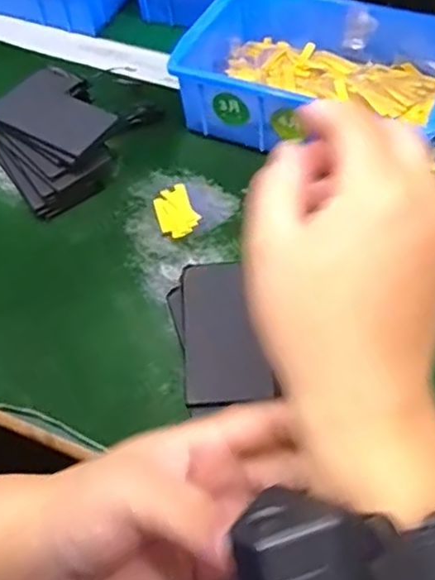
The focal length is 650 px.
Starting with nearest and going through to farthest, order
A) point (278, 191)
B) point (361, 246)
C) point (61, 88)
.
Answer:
point (361, 246)
point (278, 191)
point (61, 88)

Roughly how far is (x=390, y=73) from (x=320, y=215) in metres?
0.322

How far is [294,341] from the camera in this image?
0.220 m

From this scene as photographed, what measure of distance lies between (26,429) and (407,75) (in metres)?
0.370

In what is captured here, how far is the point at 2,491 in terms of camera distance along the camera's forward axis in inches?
11.75

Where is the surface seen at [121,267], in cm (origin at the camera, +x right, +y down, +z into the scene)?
(-6.3, -1.5, 43.5)

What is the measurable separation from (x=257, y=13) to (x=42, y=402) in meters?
0.348

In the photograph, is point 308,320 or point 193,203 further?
point 193,203

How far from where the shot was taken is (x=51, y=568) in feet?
0.918

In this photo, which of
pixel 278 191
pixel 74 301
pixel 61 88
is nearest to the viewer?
pixel 278 191

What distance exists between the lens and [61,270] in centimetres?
43.6

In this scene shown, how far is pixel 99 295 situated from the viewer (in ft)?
1.386

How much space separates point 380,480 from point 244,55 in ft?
1.348

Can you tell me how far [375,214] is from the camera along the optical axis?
0.208 meters

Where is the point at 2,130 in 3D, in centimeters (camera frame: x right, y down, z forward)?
(-15.3, -11.4, 46.3)

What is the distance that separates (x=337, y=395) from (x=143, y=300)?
0.225 metres

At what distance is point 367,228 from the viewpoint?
20.8 cm

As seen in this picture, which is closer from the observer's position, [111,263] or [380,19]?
[111,263]

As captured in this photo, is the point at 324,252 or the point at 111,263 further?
the point at 111,263

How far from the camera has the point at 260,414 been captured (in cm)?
28.2

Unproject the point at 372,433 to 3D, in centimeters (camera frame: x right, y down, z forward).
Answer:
(5.0, 4.5, 21.1)

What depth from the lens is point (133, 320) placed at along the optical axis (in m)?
0.412

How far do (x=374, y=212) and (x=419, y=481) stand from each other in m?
0.087
